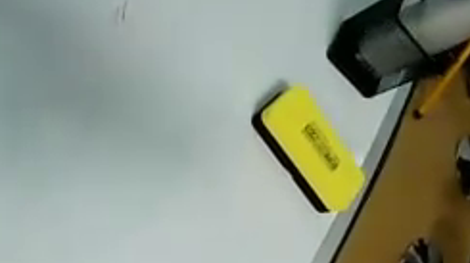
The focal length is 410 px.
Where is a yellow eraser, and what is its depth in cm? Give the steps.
Location: (294, 127)
Endpoints: (275, 100), (349, 205)
Apparent span = sqrt((349 - 275)^2 + (205 - 100)^2) = 128 px
Physical span: about 11.0 cm
Depth = focal length * physical span / apparent span = 410 * 11.0 / 128 = 35.2 cm
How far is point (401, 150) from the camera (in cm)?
169.2
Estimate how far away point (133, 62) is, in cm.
29.2
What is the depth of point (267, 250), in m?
0.326
